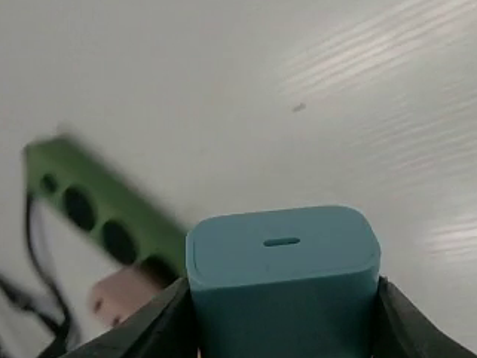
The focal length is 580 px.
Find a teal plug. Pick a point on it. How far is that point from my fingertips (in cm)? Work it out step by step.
Where the fingertips would meet: at (284, 293), depth ≈ 14.9 cm
Teal plug: at (283, 282), depth ≈ 12.3 cm
Forward = object depth - fingertip depth = 12.3 - 14.9 = -2.6 cm
Right of the fingertips ≈ 0.1 cm
Down from the fingertips ≈ -0.5 cm
Straight-line distance = √(forward² + right² + down²) = √((-2.6)² + 0.1² + (-0.5)²) = 2.6 cm
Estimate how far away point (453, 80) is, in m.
0.286
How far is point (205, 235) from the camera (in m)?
0.134
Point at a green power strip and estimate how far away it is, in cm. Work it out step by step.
Position in the image: (67, 179)
Edge pixels: (86, 235), (125, 185)
Apparent size = √((125 - 86)² + (235 - 185)²) = 63 px
True size ≈ 4.9 cm
Distance = focal length · true size / apparent size = 580 · 4.9 / 63 = 45.1 cm
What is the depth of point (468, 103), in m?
0.286
